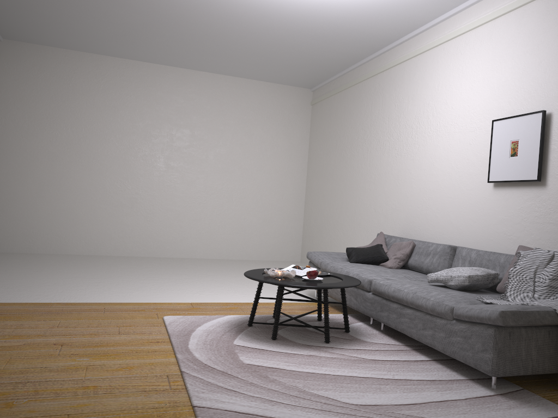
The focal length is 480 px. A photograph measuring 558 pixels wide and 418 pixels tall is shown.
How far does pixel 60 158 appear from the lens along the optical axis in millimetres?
7562

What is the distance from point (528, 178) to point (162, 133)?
234 inches

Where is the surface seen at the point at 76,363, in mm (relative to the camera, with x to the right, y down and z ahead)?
(-1280, 892, 2788)

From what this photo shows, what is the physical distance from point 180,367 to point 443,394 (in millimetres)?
1512

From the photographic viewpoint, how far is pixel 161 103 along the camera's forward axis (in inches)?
317

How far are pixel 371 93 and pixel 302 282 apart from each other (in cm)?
401

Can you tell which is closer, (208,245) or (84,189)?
(84,189)

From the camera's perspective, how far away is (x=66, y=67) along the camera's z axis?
755 cm

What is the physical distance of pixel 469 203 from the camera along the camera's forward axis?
4731mm

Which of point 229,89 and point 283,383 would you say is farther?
point 229,89

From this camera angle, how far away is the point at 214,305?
4.61 meters

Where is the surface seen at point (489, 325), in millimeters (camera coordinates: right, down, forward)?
(1117, 679, 2817)

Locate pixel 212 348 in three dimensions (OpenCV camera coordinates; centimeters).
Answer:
(-57, 93, 323)

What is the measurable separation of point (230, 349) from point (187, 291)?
218 cm

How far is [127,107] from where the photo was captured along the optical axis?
310 inches

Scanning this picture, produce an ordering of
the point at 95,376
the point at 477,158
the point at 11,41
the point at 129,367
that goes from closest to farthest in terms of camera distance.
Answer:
the point at 95,376, the point at 129,367, the point at 477,158, the point at 11,41

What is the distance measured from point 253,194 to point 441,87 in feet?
13.9

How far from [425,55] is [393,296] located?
3185mm

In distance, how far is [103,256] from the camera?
7.75 metres

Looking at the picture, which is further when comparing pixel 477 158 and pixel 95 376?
pixel 477 158

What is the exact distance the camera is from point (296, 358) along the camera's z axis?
3.15 metres

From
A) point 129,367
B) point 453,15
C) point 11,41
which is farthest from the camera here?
point 11,41

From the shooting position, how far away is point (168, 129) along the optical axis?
811cm
